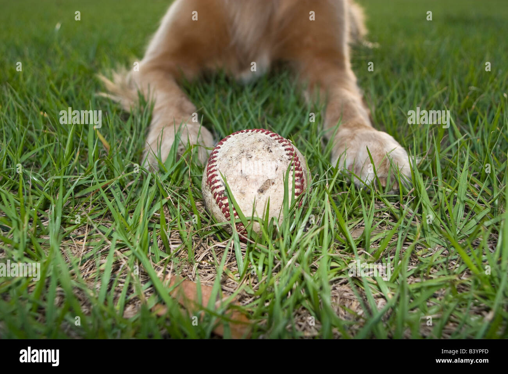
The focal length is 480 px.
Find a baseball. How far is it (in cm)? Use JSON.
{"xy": [252, 175], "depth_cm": 32.0}
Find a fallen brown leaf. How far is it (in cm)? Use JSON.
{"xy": [192, 301], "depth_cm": 26.4}
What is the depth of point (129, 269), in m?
0.298
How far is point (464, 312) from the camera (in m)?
0.275
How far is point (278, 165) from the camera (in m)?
0.326
